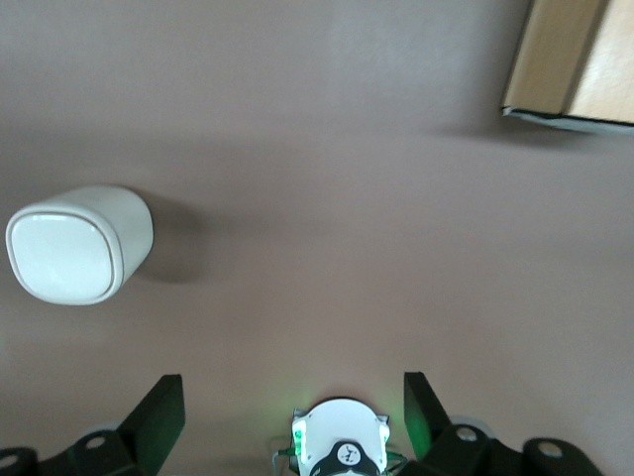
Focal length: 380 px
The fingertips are 0.435 metres off the table.
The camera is 0.560 metres above the table.
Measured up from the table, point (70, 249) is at 0.135 metres.
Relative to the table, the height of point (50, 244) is 0.135 metres.
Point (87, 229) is 0.136 metres above the table.
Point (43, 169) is 0.000 metres above the table.
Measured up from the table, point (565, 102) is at 0.145 metres.
